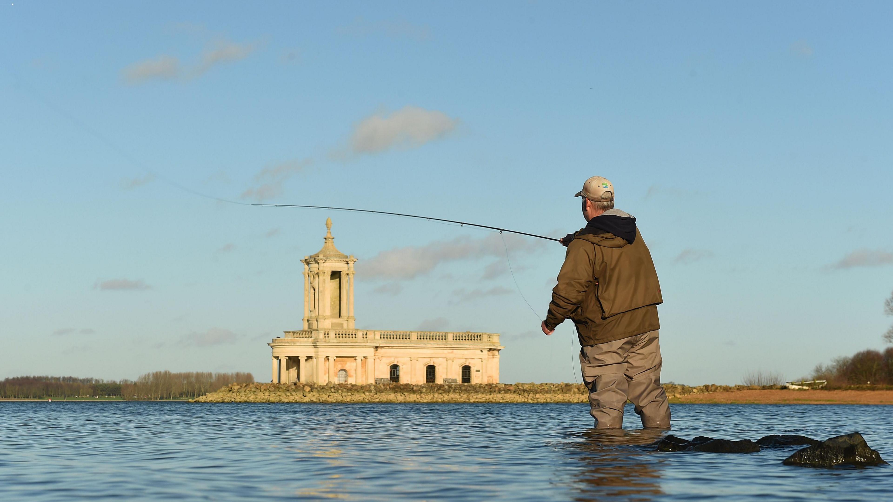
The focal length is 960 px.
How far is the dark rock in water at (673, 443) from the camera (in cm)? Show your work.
Edges: (657, 443), (691, 443)
Actual span ≈ 31.1 cm
Span in pixels = 691 - 657 = 34 px
Distance from the camera = focal length × actual span / span in pixels = 960 × 31.1 / 34 = 878.1 cm
